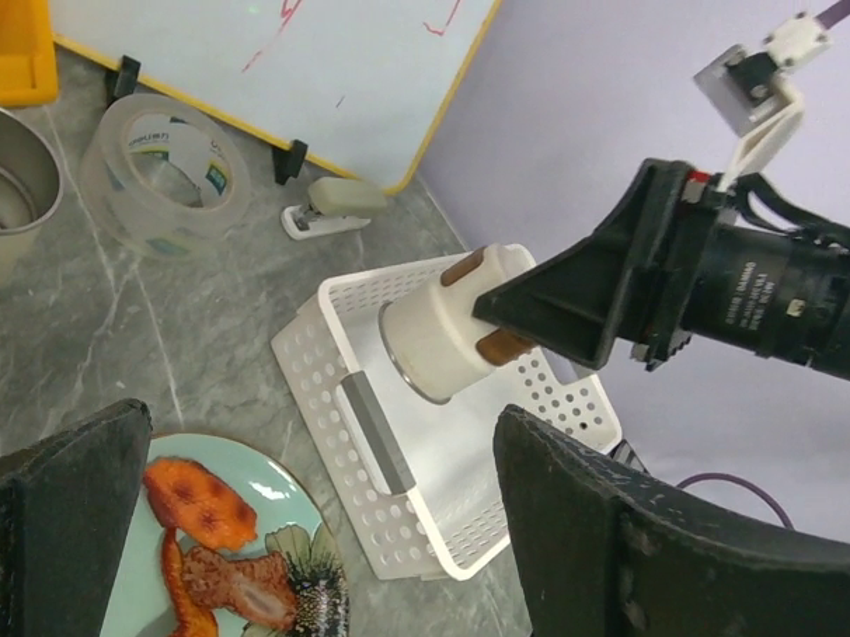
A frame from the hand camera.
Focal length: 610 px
Under 140 mm from my fingertips to the light blue plate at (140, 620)? (yes/no)
no
